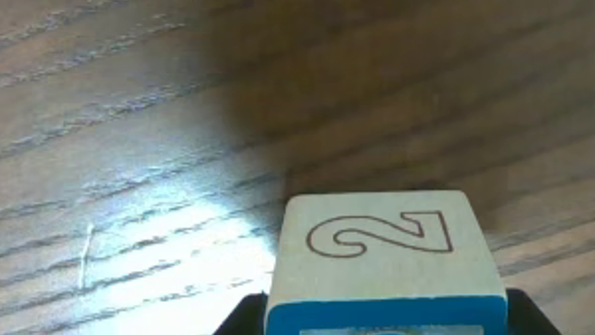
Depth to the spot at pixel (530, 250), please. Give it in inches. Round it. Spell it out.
Four inches.
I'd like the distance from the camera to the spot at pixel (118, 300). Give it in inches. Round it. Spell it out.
Five inches.
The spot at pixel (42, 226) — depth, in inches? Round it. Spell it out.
Four inches.
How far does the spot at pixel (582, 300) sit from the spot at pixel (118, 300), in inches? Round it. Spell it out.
Three inches.
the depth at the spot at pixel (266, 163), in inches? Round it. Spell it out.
Four inches.
